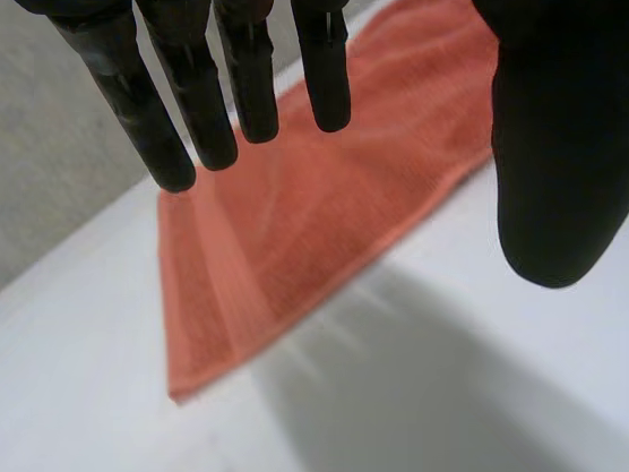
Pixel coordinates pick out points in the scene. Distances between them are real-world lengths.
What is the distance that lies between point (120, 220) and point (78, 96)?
7.65 inches

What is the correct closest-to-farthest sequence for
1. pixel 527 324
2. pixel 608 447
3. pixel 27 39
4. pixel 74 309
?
pixel 608 447
pixel 527 324
pixel 74 309
pixel 27 39

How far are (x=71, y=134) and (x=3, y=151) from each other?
0.088 m

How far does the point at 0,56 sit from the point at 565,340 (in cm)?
70.7

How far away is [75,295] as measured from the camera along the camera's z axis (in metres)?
0.483

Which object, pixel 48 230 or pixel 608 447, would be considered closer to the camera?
pixel 608 447

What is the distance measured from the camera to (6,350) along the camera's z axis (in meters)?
0.477

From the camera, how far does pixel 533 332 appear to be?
0.189 metres

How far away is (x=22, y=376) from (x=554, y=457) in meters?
0.438

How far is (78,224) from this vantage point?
2.243ft

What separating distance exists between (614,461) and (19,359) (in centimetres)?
49.2

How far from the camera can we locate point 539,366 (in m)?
0.177

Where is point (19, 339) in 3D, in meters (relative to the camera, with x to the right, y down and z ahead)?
(-0.317, 0.111, 0.479)

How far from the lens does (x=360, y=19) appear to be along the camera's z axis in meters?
0.736

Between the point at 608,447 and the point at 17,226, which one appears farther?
the point at 17,226

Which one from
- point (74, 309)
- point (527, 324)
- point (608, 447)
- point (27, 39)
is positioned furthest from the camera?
point (27, 39)

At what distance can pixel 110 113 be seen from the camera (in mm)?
658

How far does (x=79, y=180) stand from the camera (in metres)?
0.668

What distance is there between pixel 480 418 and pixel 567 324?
5.6 centimetres

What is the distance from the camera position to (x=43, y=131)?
63.0cm

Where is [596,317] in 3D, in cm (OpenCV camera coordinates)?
(11.8, 3.4, 18.1)

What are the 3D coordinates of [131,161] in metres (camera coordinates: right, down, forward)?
(-0.282, -0.115, 0.691)

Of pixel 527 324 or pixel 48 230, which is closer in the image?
pixel 527 324
